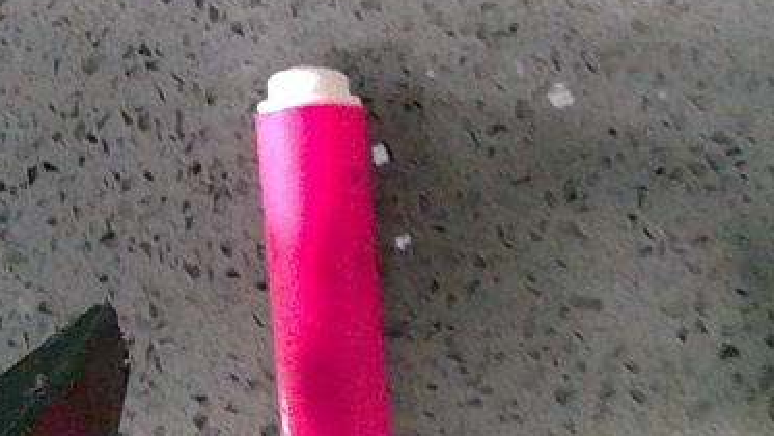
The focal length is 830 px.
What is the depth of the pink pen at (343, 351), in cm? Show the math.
Physical size ≈ 1.5 cm
Edges: (275, 357), (382, 349)
Size in the image = √((382 - 275)² + (357 - 349)²) = 107 px
Depth = focal length × physical size / size in the image = 830 × 1.5 / 107 = 11.6 cm
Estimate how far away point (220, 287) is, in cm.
12.6
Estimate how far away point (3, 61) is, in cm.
12.9
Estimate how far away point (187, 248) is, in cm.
12.6
